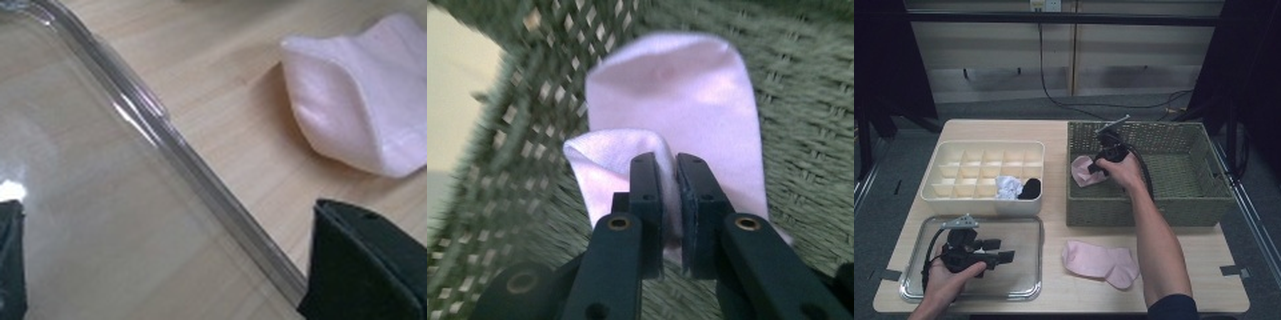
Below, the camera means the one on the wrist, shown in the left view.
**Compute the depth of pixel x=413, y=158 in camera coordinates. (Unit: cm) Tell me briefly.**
The distance from the camera to pixel x=413, y=158 is 25.6 centimeters.

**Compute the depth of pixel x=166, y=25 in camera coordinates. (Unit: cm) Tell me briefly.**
The distance from the camera to pixel x=166, y=25 is 22.8 centimeters.

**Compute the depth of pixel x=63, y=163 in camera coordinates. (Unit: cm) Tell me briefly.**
The distance from the camera to pixel x=63, y=163 is 16.1 centimeters.

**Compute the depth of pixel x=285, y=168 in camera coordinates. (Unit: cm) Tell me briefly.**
The distance from the camera to pixel x=285, y=168 is 22.1 centimeters.

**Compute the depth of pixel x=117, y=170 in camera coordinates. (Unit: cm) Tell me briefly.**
The distance from the camera to pixel x=117, y=170 is 17.1 centimeters.

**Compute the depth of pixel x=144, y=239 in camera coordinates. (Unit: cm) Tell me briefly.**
The distance from the camera to pixel x=144, y=239 is 16.3 centimeters.

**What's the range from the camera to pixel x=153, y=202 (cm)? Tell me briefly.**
Relative to the camera, pixel x=153, y=202 sits at a depth of 17.3 centimeters.

